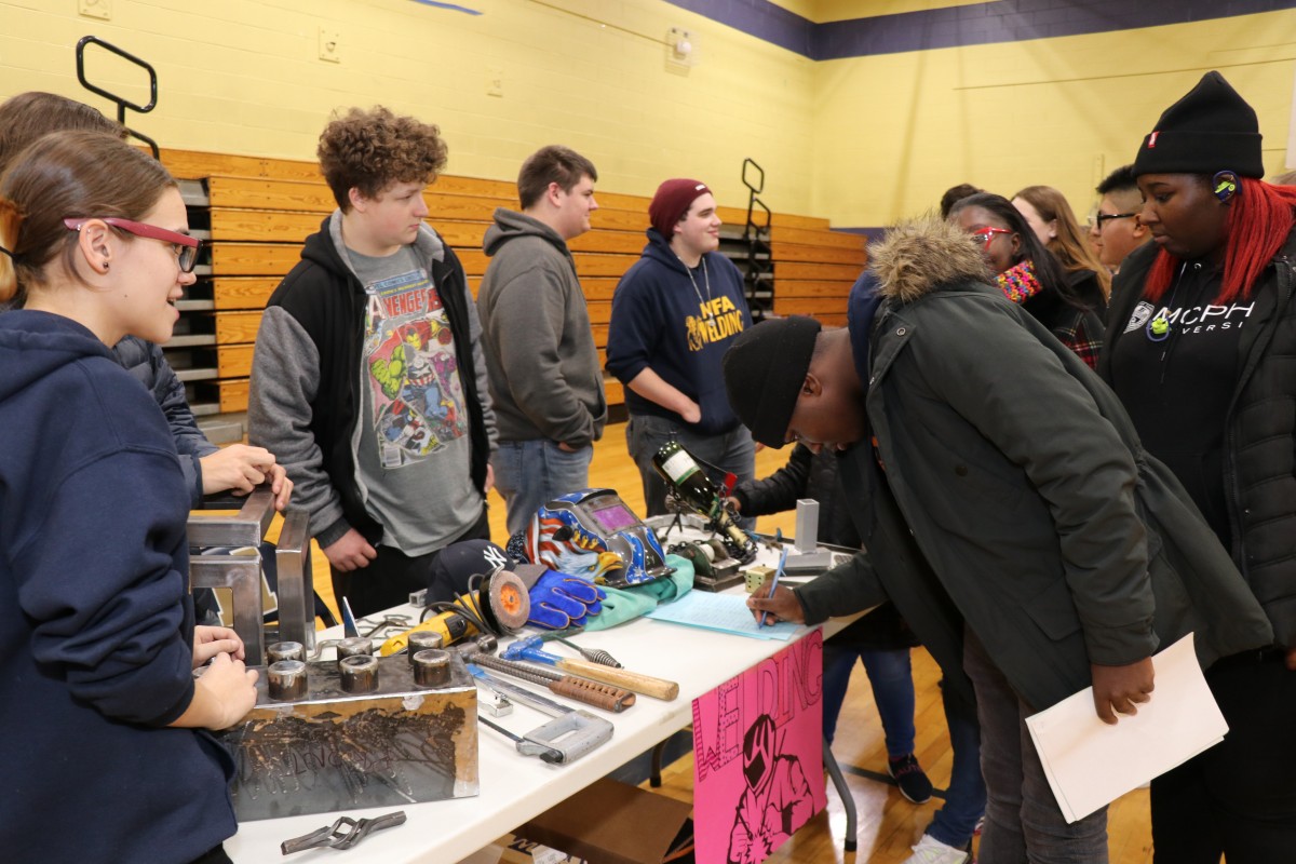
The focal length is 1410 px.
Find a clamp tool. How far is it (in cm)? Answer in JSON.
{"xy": [553, 732], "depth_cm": 199.4}
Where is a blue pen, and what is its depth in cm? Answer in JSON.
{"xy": [775, 580], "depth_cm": 251.2}
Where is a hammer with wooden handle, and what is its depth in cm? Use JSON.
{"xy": [592, 670], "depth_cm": 218.6}
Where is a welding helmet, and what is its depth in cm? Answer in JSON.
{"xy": [592, 543], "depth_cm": 252.7}
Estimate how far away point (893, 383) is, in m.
2.05
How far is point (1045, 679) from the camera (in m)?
2.04
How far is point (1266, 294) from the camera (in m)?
2.26
